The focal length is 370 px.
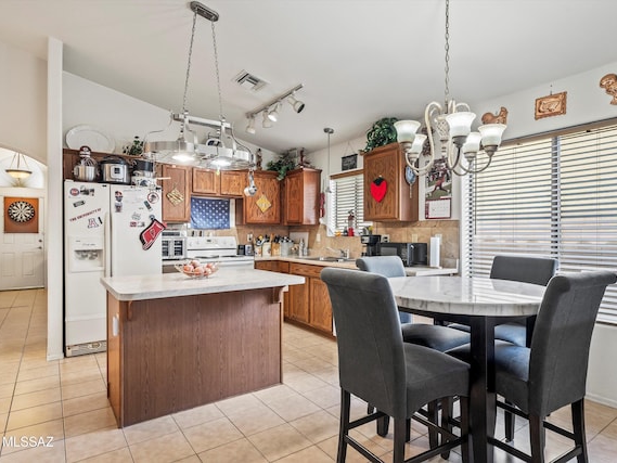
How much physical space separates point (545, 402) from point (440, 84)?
2.66m

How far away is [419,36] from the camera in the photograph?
2729 mm

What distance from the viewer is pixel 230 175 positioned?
5370 mm

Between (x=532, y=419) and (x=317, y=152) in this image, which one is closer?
(x=532, y=419)

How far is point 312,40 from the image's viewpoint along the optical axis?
9.88ft

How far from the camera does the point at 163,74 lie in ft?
13.5

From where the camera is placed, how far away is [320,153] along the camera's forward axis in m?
5.58

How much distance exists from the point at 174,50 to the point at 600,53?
11.6 ft

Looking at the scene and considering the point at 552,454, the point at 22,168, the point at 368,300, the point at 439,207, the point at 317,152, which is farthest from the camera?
the point at 22,168

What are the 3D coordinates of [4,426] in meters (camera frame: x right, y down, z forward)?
(-1.95, 1.26, 2.38)

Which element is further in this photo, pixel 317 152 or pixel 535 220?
pixel 317 152

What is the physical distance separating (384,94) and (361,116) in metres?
0.58

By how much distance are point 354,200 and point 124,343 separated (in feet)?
11.4

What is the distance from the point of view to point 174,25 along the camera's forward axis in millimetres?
3210

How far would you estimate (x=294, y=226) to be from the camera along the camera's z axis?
6147mm

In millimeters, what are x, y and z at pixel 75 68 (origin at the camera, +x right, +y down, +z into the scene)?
(-2695, -1880, 4272)

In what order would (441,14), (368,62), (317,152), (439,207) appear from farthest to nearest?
(317,152) > (439,207) > (368,62) > (441,14)

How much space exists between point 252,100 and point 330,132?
111 centimetres

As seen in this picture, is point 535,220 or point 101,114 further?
point 101,114

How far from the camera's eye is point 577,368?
1713 mm

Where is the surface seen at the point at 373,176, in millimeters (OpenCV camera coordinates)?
(740, -631, 4240)

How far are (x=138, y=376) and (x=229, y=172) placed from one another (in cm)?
344

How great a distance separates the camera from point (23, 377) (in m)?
3.17
